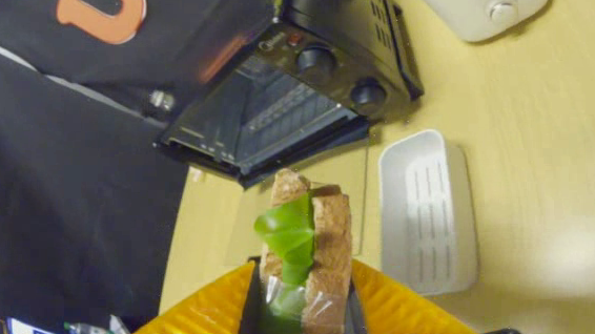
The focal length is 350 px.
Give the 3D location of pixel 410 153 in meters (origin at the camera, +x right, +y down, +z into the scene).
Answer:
(0.110, -0.013, 0.316)

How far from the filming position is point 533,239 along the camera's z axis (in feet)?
0.686

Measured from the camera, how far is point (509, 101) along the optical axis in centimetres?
26.5

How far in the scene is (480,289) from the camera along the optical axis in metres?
0.229

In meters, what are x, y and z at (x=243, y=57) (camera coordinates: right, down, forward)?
(-0.050, -0.115, 0.295)

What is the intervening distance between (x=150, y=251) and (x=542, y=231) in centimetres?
130.9

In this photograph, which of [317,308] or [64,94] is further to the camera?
[64,94]

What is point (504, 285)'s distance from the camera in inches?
8.42

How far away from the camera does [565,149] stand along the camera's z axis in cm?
20.8

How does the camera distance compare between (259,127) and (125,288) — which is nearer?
(259,127)

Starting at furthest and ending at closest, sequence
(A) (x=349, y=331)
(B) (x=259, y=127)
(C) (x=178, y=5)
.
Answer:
(C) (x=178, y=5)
(B) (x=259, y=127)
(A) (x=349, y=331)

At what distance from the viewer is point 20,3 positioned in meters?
0.674

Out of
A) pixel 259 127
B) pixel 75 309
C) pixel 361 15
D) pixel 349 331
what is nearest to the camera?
pixel 349 331

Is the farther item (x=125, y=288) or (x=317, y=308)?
(x=125, y=288)

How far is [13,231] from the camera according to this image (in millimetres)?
932

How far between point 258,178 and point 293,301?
41.4 centimetres

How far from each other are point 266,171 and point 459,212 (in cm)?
31.7

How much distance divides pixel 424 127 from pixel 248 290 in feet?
0.943

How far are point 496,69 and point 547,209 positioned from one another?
0.552 feet

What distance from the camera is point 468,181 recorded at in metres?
0.278

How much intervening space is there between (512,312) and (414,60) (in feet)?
1.107

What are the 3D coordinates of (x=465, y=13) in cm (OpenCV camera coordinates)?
(16.4, -16.2, 26.5)

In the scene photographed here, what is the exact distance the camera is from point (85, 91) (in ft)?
3.598
